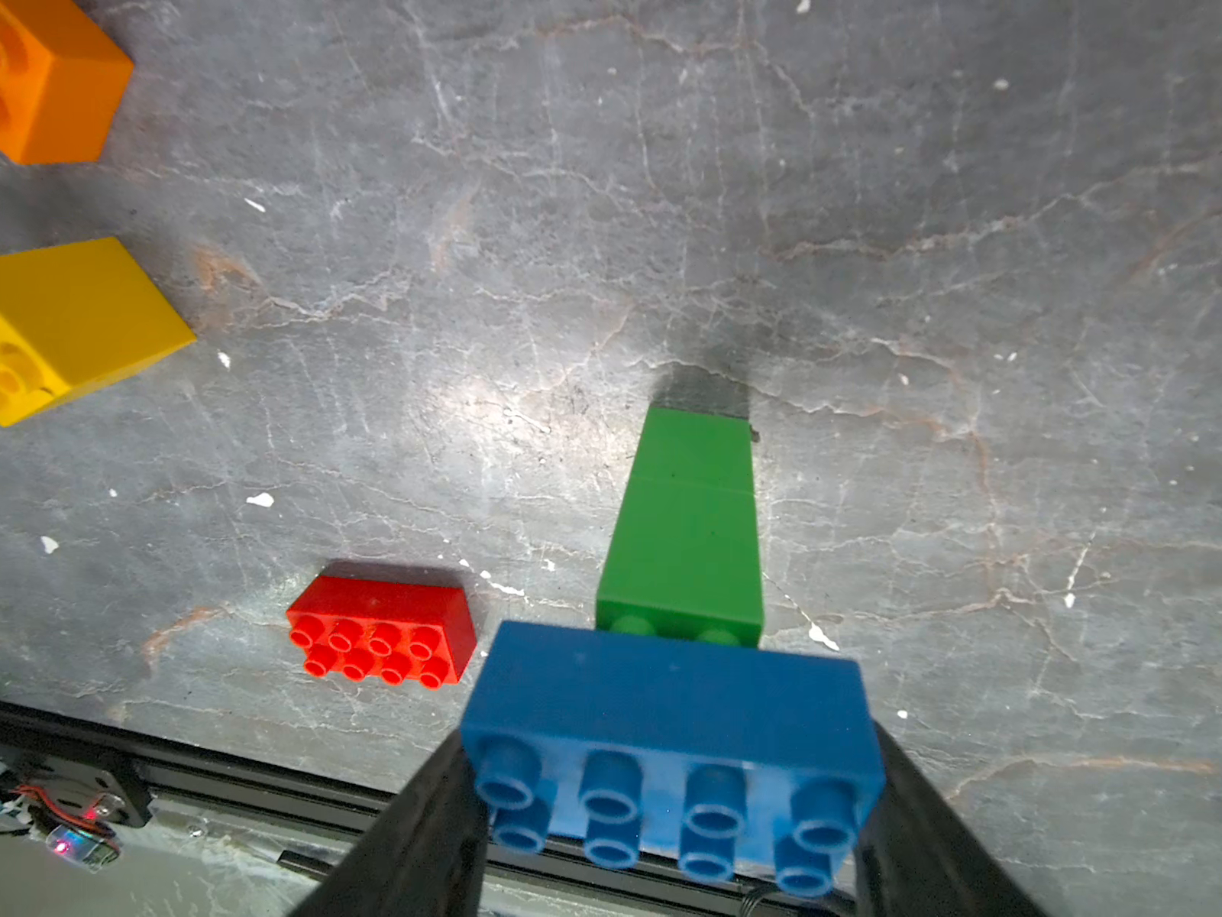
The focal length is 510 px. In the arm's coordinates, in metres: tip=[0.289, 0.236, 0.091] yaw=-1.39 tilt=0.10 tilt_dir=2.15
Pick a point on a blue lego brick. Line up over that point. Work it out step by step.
Blue lego brick: pixel (671, 697)
Spot straight below the gripper: (670, 750)
Gap right in the picture: about 0.000 m
Gap up in the picture: about 0.019 m
Picture right, in the arm's axes = (cos(yaw), sin(yaw)) = (cos(-1.39), sin(-1.39)) = (0.180, -0.984)
Picture up, in the arm's axes = (-sin(yaw), cos(yaw)) = (0.984, 0.180)
Move = gap right * picture right + gap up * picture up = 0.000 * (0.180, -0.984) + 0.019 * (0.984, 0.180) = (0.019, 0.003) m
New position = tip + move = (0.289, 0.236) + (0.019, 0.003) = (0.308, 0.239) m
Length of the move = sqrt(0.019^2 + 0.003^2) = 0.019 m
Already lined up (within 0.02 m)? 0.019 < 0.02, so yes
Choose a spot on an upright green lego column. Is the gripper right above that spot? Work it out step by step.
Upright green lego column: pixel (686, 525)
Spot straight below the gripper: (670, 750)
Gap right in the picture: about 0.000 m
Gap up in the picture: about 0.022 m
Picture right, in the arm's axes = (cos(yaw), sin(yaw)) = (cos(-1.39), sin(-1.39)) = (0.180, -0.984)
Picture up, in the arm's axes = (-sin(yaw), cos(yaw)) = (0.984, 0.180)
Move = gap right * picture right + gap up * picture up = 0.000 * (0.180, -0.984) + 0.022 * (0.984, 0.180) = (0.022, 0.004) m
New position = tip + move = (0.289, 0.236) + (0.022, 0.004) = (0.311, 0.240) m
Length of the move = sqrt(0.022^2 + 0.004^2) = 0.022 m
Lined up (within 0.02 m)? 0.022 >= 0.02, so no
